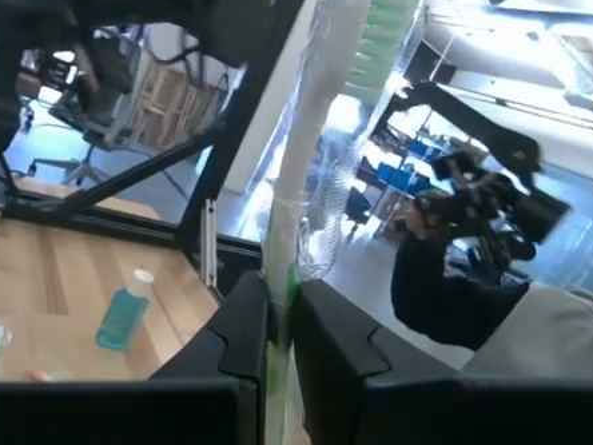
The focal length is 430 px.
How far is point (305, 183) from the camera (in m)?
0.10
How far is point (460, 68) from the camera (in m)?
5.10
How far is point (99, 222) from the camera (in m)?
0.69
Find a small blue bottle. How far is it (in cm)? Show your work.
Pixel: (127, 306)
Opposite edges: (111, 303), (141, 317)
Size in the image = √((141 - 111)² + (317 - 303)²) = 33 px
Physical size ≈ 3.4 cm
Depth = focal length × physical size / size in the image = 430 × 3.4 / 33 = 44.3 cm
